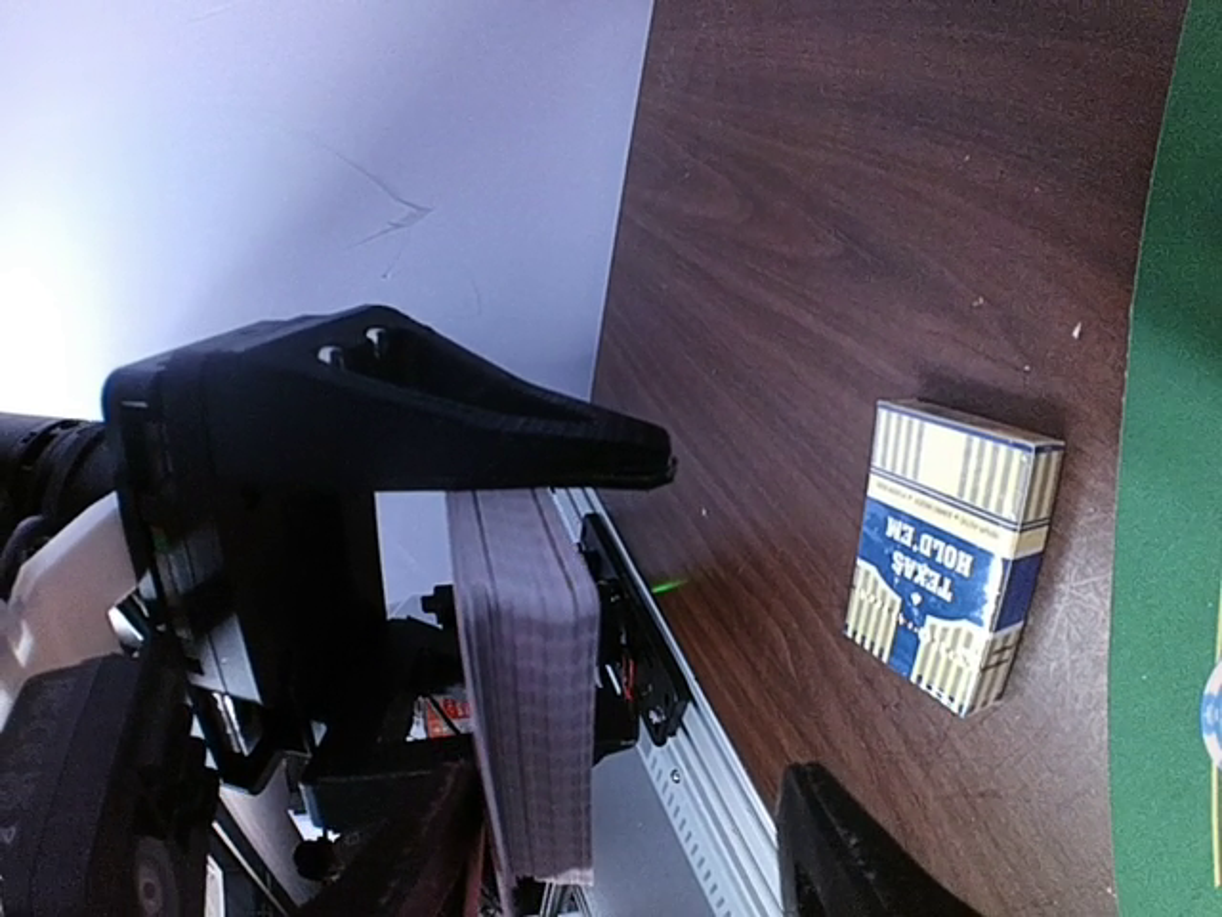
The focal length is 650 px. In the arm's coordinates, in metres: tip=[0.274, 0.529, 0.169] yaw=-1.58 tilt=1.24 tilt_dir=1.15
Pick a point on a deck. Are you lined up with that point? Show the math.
Deck: pixel (527, 688)
Going straight down, the gripper lands at: (631, 800)
Offset right in the picture ≈ 0.008 m (measured parallel to the ground, though from here the point appears left of the landing spot)
Offset up in the picture ≈ 0.025 m
Picture right, in the arm's axes = (cos(yaw), sin(yaw)) = (cos(-1.58), sin(-1.58)) = (-0.009, -1.000)
Picture up, in the arm's axes = (-sin(yaw), cos(yaw)) = (1.000, -0.009)
Move = offset right × picture right + offset up × picture up = 0.008 × (-0.009, -1.000) + 0.025 × (1.000, -0.009) = (0.025, -0.008) m
New position = tip + move = (0.274, 0.529) + (0.025, -0.008) = (0.299, 0.521) m
Length of the move = √(0.025² + (-0.008)²) = 0.026 m
Lined up (within 0.02 m)? 0.026 ≥ 0.02, so no
